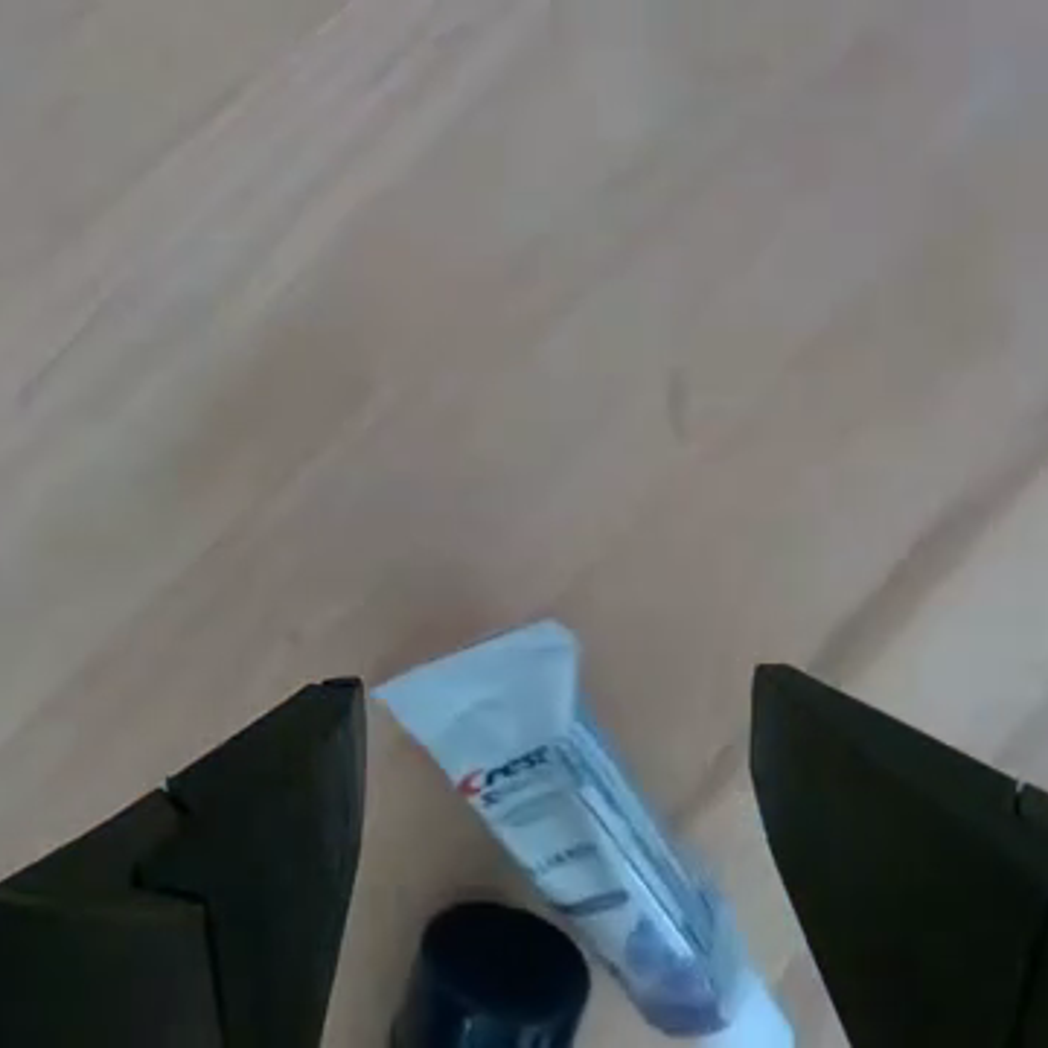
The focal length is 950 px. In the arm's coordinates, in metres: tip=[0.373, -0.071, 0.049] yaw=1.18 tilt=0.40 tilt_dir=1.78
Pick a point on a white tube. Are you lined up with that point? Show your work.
White tube: pixel (580, 845)
Spot straight below the gripper: (427, 612)
Gap right in the image ≈ 0.019 m
Gap up in the image ≈ -0.035 m
Image right, in the arm's axes = (cos(yaw), sin(yaw)) = (cos(1.18), sin(1.18)) = (0.381, 0.925)
Image up, in the arm's axes = (-sin(yaw), cos(yaw)) = (-0.925, 0.381)
Move = gap right × image right + gap up × image up = 0.019 × (0.381, 0.925) + (-0.035) × (-0.925, 0.381) = (0.040, 0.004) m
Target = tip + move = (0.373, -0.071) + (0.040, 0.004) = (0.413, -0.067) m
Distance to move = √(0.040² + 0.004²) = 0.040 m
Lined up (within 0.02 m)? 0.040 ≥ 0.02, so no
